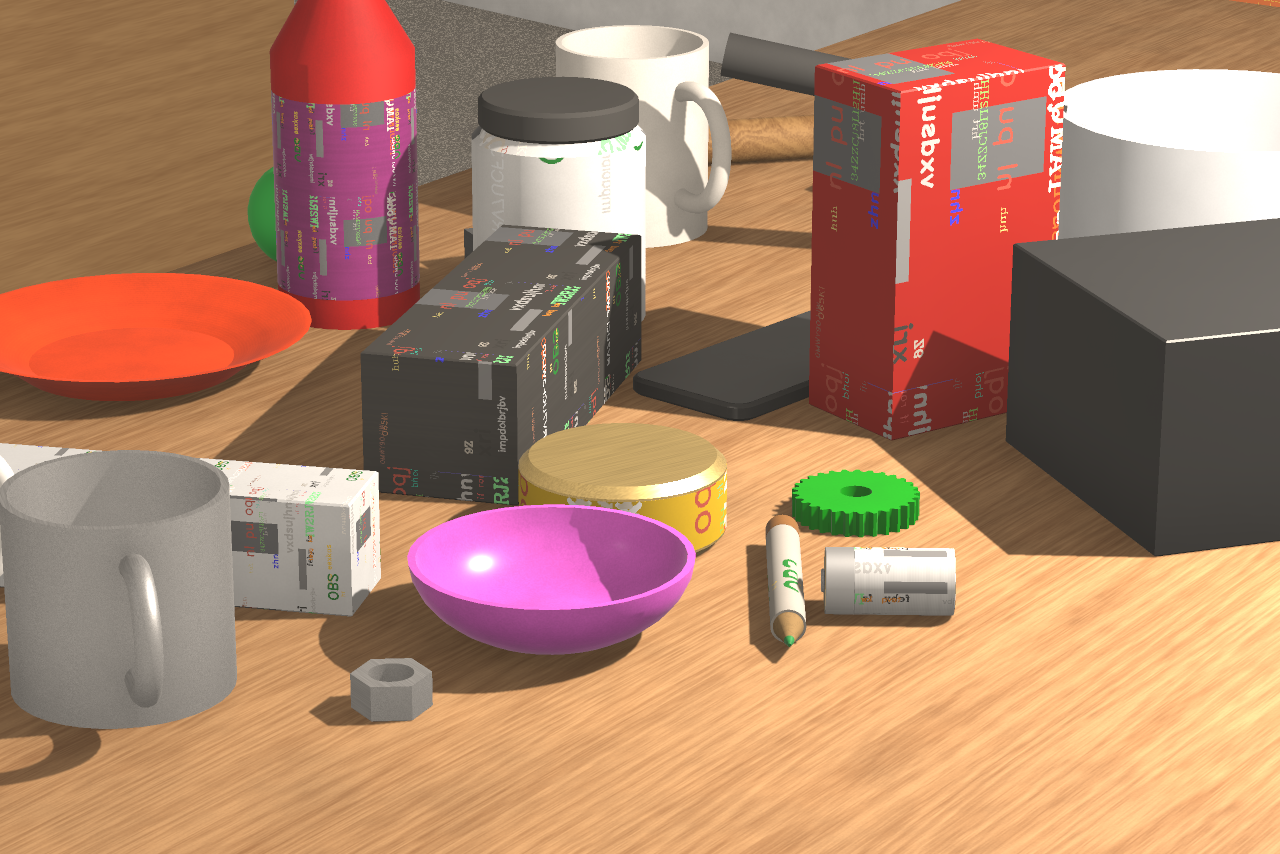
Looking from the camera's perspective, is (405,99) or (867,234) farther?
(405,99)

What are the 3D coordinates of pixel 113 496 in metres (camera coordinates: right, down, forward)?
(-0.197, 0.026, 1.288)

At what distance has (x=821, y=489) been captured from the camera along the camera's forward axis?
1.44 metres

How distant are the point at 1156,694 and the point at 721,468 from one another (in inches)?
8.70

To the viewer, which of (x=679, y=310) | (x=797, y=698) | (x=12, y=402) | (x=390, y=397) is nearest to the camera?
(x=797, y=698)

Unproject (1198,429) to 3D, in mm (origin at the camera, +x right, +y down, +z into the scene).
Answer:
(223, 1, 1380)

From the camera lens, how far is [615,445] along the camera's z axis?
141.5 cm

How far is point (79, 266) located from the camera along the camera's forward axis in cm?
410.1

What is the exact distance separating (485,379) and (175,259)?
2858 mm

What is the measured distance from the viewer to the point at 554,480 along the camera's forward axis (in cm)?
137.8

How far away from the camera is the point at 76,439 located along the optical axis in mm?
1526

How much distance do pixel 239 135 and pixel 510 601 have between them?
3019 mm

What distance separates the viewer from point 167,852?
3.741 ft

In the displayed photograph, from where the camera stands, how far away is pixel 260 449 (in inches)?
59.60

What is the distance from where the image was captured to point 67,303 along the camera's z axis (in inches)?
65.79

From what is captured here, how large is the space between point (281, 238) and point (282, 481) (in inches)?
14.13

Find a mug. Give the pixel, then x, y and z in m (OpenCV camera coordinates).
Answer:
[118,588], at (-0.184, 0.057, 1.216)

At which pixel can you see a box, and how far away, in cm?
(926,227), 150.2 cm

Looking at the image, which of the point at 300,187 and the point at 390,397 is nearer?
the point at 390,397
